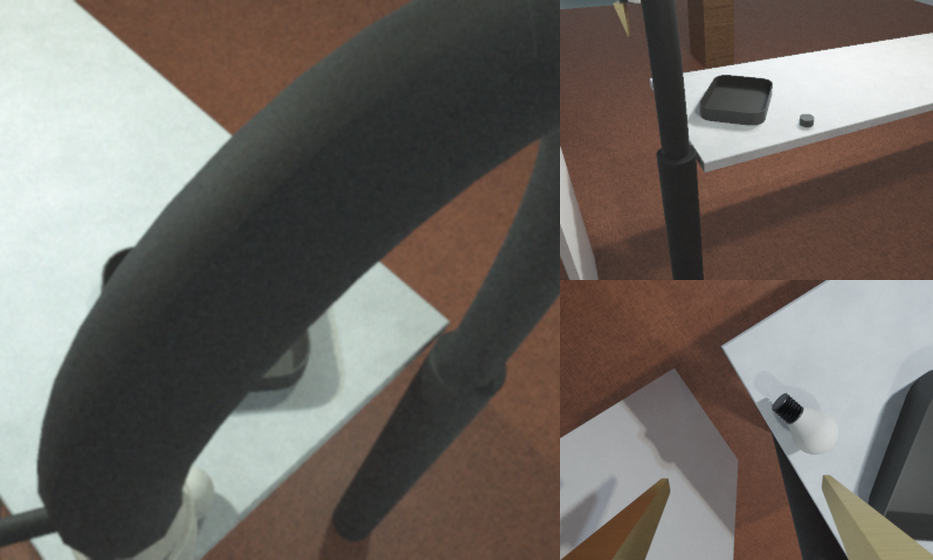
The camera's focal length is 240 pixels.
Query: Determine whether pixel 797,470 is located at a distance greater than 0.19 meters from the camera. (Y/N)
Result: Y
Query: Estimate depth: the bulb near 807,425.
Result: about 0.255 meters
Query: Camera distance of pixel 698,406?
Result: about 1.051 meters
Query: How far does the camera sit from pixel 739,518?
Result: about 1.335 meters
